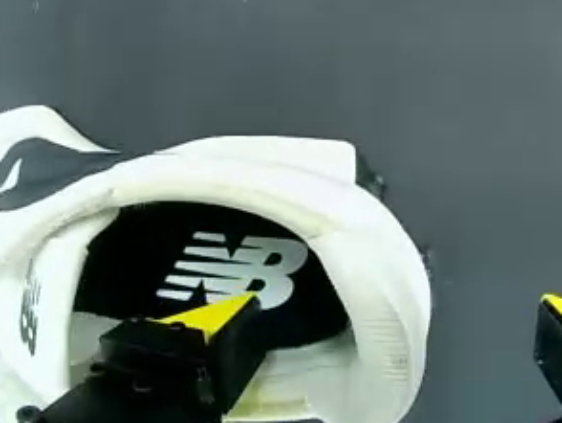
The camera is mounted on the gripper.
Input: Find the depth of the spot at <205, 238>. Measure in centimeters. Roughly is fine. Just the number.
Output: 16
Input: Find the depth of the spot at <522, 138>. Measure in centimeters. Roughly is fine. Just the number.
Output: 18
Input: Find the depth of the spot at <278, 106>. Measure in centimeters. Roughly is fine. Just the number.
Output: 18
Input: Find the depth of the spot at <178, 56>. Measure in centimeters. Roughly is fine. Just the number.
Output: 18
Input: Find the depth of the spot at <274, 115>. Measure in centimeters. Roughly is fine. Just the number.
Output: 18
